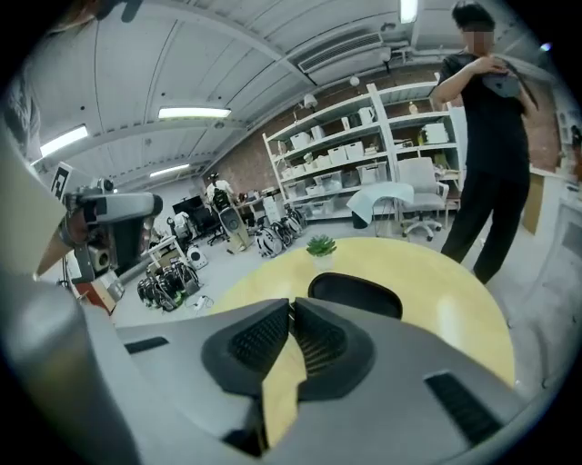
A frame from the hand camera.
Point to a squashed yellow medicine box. Not in frame.
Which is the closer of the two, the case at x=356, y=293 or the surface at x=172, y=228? case at x=356, y=293
